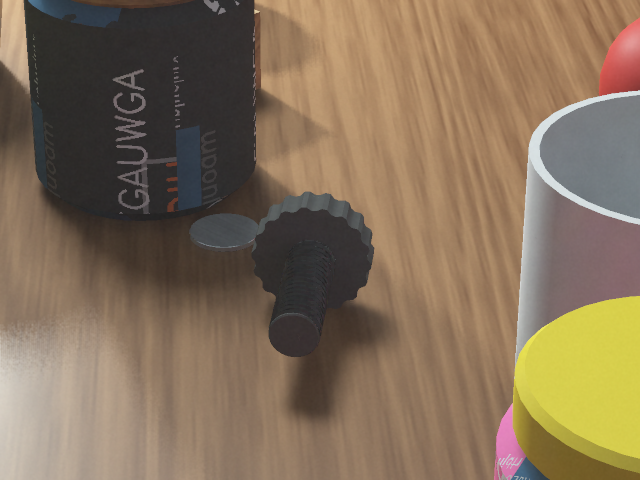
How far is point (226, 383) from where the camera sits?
0.610 m

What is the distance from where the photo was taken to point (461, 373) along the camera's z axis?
615 mm

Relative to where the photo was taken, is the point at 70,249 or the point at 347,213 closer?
the point at 347,213

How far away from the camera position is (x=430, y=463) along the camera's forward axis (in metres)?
0.574

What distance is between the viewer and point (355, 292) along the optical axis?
2.102 ft

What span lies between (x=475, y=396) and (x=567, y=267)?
0.228 ft

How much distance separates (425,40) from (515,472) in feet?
1.422

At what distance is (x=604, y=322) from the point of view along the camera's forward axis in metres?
0.443

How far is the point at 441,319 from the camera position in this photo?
0.643 metres

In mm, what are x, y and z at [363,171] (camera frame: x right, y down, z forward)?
(16, -25, 733)

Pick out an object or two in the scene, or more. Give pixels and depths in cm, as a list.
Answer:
- coin [224,232]: 68.8 cm

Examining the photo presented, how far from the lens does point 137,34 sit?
658mm

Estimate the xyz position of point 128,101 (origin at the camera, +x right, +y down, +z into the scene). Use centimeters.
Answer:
(-6.4, -4.6, 67.0)

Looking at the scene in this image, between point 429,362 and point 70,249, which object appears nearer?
point 429,362

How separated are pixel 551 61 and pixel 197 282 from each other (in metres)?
0.225

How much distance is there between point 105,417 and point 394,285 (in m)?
0.117

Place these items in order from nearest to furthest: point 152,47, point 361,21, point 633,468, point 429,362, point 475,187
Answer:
point 633,468 → point 429,362 → point 152,47 → point 475,187 → point 361,21

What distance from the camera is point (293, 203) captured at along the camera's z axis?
63.4 cm
